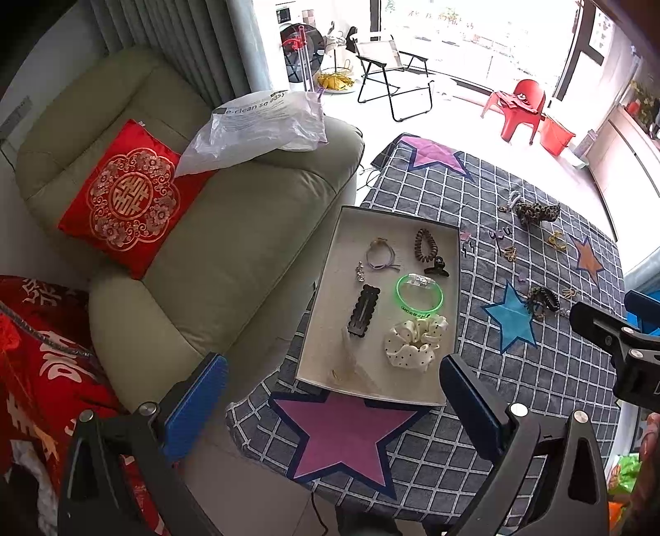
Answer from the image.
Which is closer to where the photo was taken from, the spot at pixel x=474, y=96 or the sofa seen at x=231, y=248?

the sofa seen at x=231, y=248

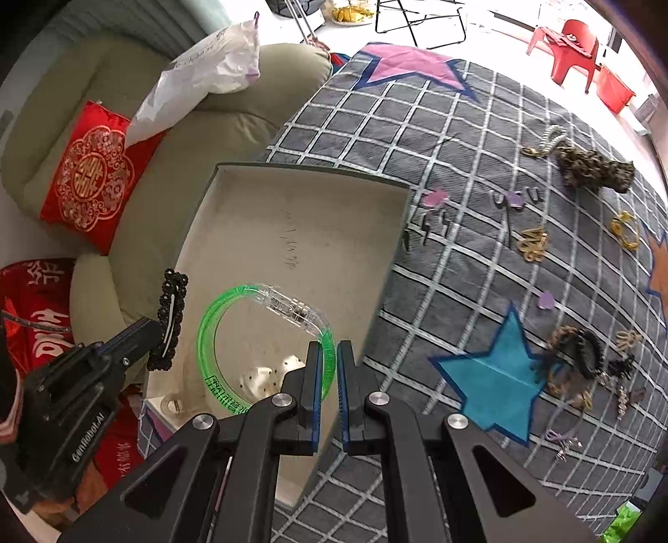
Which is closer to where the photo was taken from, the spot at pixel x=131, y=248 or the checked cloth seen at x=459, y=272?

the checked cloth seen at x=459, y=272

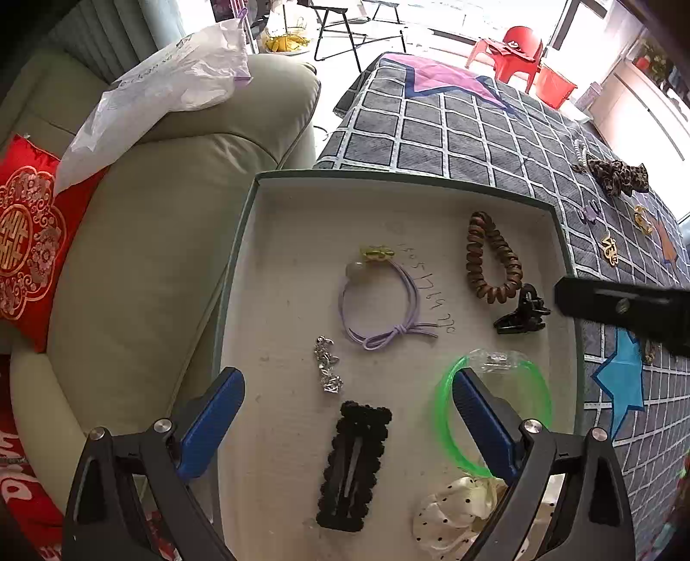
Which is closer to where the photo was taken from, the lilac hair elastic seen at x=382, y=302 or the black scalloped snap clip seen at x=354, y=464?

the black scalloped snap clip

